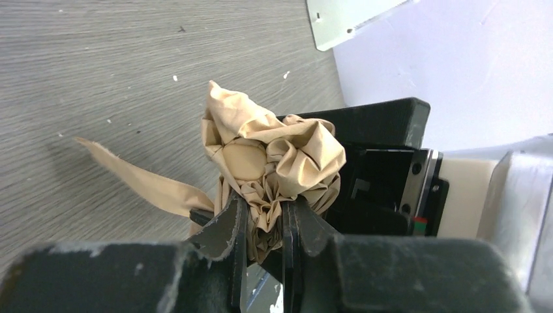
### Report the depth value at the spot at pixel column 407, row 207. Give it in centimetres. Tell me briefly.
I'd say 13.7 cm.

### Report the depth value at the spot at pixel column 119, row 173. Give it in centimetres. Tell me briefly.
I'd say 20.4 cm.

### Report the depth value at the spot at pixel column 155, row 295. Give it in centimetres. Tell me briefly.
I'd say 3.0 cm.

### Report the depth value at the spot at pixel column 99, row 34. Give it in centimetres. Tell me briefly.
I'd say 21.1 cm.

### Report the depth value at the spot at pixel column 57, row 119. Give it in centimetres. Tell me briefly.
I'd say 18.3 cm.

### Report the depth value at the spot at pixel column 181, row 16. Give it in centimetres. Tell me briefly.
I'd say 28.2 cm.

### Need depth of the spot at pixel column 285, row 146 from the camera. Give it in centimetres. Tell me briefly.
11.2 cm, roughly.

